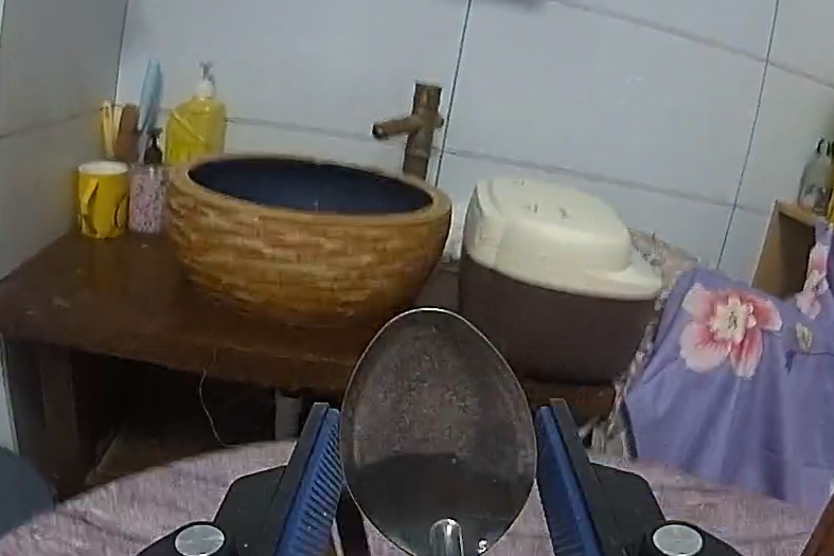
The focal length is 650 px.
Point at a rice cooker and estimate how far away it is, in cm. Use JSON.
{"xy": [559, 285], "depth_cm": 66.8}
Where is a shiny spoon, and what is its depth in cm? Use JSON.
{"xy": [436, 424], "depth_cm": 10.9}
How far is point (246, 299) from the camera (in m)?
0.734
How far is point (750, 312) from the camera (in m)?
0.754
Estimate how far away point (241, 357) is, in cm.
68.3
